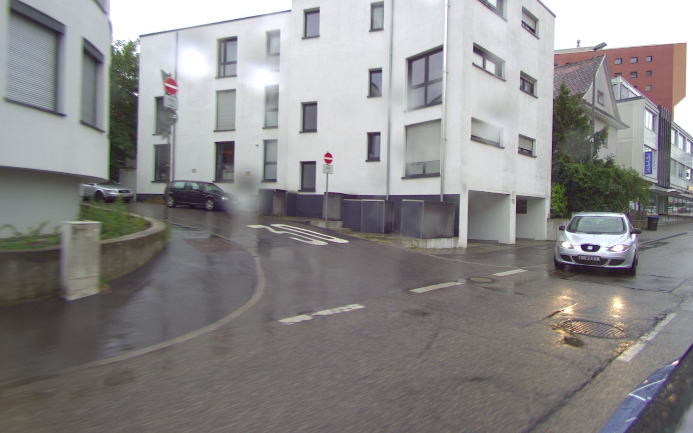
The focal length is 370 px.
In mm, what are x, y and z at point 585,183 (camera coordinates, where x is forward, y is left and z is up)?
(19961, -12665, 1670)

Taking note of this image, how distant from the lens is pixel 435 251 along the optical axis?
12.0 metres

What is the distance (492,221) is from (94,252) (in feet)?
51.9

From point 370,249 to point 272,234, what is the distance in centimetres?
318

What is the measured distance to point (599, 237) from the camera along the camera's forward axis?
31.3ft

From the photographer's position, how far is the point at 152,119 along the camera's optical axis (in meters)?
22.5

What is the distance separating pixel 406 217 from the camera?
13.0m

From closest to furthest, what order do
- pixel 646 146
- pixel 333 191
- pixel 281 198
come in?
pixel 333 191 → pixel 281 198 → pixel 646 146

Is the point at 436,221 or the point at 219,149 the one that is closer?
the point at 436,221

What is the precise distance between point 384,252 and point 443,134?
20.9ft

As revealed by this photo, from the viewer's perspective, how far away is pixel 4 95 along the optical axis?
6.37 metres

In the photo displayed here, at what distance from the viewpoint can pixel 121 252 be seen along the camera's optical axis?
6.29 m

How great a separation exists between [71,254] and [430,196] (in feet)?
40.1

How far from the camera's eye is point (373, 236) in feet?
42.5

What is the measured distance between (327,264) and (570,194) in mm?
18242

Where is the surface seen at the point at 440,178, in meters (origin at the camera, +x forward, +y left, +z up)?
(14.71, -3.69, 1.43)

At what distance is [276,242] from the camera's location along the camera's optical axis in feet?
34.9

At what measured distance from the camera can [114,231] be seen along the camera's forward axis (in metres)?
6.86

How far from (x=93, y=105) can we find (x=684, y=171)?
66.9 meters

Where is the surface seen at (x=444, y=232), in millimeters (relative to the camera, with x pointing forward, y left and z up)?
(13241, -3448, -546)

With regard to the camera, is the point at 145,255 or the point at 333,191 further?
the point at 333,191

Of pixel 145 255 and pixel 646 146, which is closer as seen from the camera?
pixel 145 255

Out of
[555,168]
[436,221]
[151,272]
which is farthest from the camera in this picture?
[555,168]
